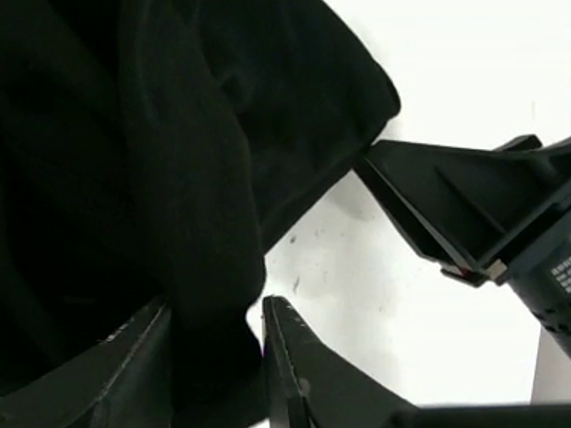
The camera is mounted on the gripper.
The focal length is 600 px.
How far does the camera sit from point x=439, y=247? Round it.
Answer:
Approximately 0.35m.
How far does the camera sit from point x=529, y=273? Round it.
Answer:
Approximately 0.33m.
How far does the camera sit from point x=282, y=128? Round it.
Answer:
Approximately 0.28m.
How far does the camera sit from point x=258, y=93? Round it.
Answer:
Approximately 0.27m.
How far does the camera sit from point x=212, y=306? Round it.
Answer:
Approximately 0.16m.
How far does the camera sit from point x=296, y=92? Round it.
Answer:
Approximately 0.28m.
